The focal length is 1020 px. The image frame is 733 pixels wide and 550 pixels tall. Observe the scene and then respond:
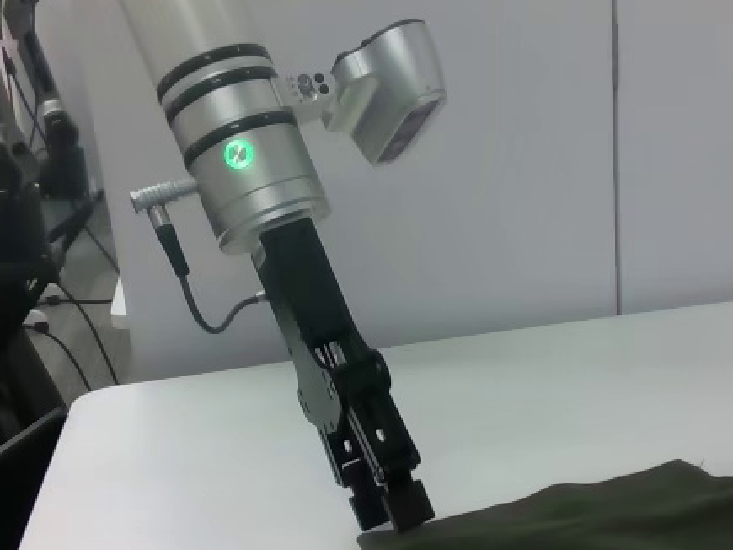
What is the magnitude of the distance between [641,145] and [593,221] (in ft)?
0.23

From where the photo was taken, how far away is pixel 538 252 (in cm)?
83.4

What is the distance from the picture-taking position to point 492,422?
63.6 centimetres

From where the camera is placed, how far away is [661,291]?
2.805ft

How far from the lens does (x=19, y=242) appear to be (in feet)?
4.55

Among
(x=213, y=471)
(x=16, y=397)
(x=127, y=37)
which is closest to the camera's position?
(x=213, y=471)

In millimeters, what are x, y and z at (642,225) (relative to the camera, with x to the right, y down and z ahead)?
(226, -40, 839)

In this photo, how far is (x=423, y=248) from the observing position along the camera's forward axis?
2.696 ft

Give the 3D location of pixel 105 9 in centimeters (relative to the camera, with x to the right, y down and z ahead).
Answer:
(-18.6, -18.8, 74.4)

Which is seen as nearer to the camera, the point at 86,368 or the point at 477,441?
the point at 477,441

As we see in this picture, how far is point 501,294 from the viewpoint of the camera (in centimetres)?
84.0

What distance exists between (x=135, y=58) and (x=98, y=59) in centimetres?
2.6

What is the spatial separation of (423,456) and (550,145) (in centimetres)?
31.8

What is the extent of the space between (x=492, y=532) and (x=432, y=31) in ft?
1.40

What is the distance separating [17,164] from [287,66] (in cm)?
70.7

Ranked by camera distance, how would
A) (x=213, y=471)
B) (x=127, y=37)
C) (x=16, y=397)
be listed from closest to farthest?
(x=213, y=471) < (x=127, y=37) < (x=16, y=397)

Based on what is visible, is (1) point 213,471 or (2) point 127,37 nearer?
(1) point 213,471

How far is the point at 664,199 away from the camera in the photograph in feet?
2.74

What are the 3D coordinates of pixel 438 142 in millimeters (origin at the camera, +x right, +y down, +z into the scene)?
(56, -103, 800)

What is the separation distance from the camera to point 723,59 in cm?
81.1

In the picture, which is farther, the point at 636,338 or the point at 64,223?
the point at 64,223

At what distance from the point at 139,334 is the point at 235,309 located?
0.08 metres

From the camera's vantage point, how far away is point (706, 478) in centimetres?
52.5
